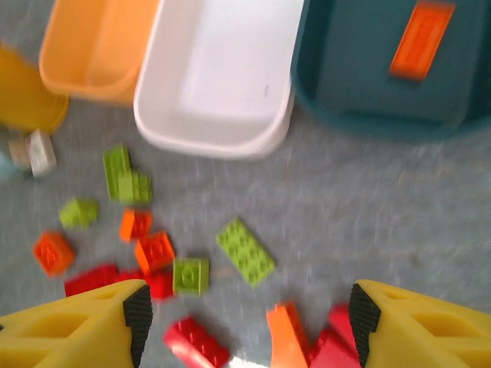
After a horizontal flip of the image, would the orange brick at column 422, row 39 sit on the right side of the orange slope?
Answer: no
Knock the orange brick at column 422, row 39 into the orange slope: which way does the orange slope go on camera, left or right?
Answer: left
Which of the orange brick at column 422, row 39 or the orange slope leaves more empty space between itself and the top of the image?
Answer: the orange slope
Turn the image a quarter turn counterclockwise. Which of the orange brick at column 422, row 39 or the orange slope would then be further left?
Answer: the orange brick
